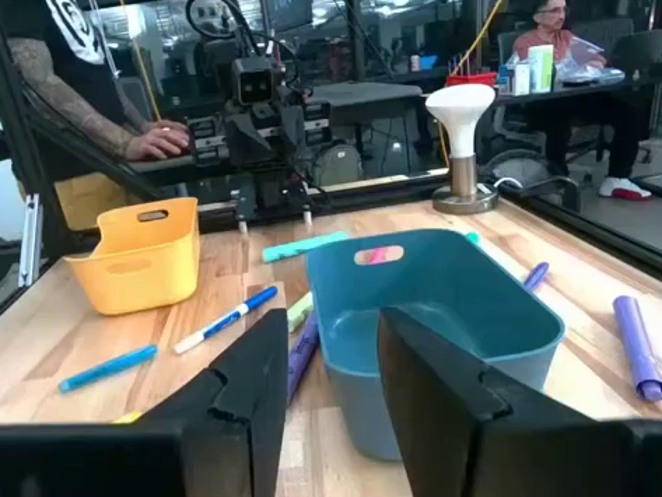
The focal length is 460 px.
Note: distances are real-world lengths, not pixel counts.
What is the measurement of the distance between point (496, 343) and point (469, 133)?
408 mm

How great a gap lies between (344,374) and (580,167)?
3636 millimetres

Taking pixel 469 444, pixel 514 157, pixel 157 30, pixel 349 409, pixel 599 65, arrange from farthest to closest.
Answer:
pixel 157 30 → pixel 599 65 → pixel 514 157 → pixel 349 409 → pixel 469 444

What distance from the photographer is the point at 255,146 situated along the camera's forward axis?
0.529 meters

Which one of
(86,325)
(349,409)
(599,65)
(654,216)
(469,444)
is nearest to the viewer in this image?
(469,444)

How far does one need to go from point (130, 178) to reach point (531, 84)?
2.261 m

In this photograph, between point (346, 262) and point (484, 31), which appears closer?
point (346, 262)

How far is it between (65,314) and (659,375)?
0.583 meters

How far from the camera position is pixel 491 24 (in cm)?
296.4

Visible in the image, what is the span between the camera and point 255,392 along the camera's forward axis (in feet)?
0.215

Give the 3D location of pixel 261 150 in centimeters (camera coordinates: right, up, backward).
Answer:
(-8.3, 11.6, -52.9)

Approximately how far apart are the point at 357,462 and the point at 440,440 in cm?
24.8

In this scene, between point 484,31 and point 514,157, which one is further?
point 484,31

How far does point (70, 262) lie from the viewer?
469mm

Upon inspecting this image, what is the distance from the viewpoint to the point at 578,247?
0.553 metres

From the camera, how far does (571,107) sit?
2.816m

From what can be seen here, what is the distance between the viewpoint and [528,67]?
2.342 metres

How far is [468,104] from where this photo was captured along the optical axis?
640 millimetres

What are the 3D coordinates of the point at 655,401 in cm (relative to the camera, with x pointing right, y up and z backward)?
(21.9, -10.3, -32.3)

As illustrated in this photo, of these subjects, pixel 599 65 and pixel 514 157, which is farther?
pixel 599 65

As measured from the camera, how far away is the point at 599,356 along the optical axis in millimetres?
371

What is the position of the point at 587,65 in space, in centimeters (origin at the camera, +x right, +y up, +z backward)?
(142.5, 102.7, -263.6)

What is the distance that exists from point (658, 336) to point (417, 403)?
0.398 m
